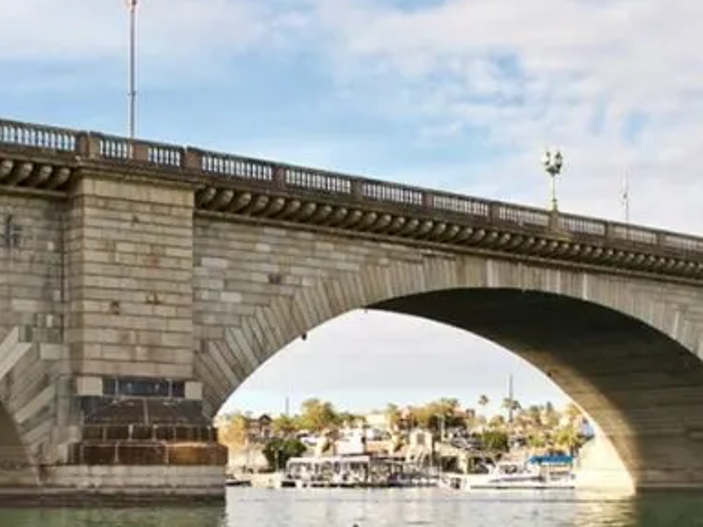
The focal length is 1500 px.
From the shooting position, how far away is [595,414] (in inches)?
2854

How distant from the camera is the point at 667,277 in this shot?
202ft

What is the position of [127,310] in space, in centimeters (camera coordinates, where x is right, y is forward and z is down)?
(-617, 4091, 127)

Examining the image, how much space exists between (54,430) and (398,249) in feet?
48.7

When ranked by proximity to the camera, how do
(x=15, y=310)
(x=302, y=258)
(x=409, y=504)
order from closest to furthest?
(x=15, y=310)
(x=302, y=258)
(x=409, y=504)

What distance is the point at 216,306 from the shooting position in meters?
44.0

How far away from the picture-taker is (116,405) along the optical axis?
132 ft

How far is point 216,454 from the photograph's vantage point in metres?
41.4

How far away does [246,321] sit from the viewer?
44.7 metres

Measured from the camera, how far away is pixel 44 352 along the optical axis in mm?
40050

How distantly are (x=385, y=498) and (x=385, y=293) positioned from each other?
3195cm

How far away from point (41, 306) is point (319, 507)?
79.5 ft

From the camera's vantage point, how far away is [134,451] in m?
39.9

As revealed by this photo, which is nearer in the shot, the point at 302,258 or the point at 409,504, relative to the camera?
the point at 302,258

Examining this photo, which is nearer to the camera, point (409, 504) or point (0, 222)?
point (0, 222)

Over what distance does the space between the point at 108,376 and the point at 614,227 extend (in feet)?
82.9

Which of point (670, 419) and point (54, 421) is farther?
point (670, 419)

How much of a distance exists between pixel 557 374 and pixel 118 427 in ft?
111

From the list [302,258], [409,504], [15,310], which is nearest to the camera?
[15,310]

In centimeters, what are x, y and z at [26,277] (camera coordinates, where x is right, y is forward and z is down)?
(-878, 3992, 35)

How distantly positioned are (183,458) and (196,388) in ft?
7.95

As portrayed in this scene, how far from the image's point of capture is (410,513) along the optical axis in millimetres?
54057

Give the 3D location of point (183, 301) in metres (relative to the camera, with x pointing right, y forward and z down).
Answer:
(-4.72, 42.08, 1.05)
